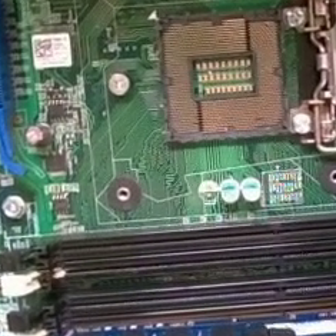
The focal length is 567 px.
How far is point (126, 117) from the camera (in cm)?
19.6
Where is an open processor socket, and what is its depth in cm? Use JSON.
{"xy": [220, 79], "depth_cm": 19.4}
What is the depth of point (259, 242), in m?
0.20
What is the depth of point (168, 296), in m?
0.20
